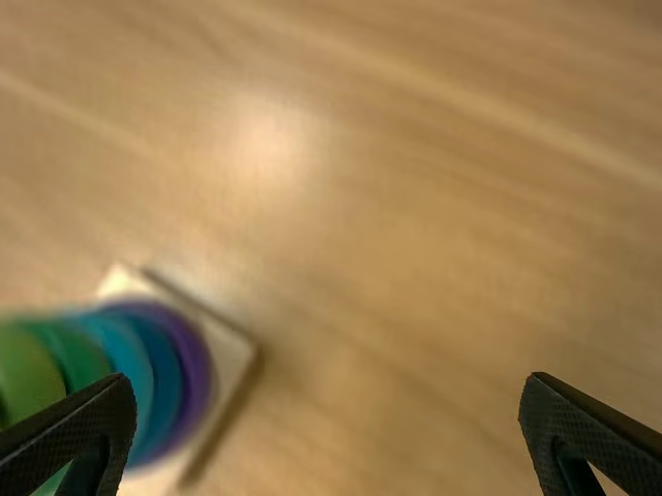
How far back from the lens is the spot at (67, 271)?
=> The depth is 8.9 in.
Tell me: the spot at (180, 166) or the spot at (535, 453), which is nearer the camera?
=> The spot at (535, 453) sits closer.
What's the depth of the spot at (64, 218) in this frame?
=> The depth is 9.2 in.
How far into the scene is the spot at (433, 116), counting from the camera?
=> I'd estimate 9.1 in.
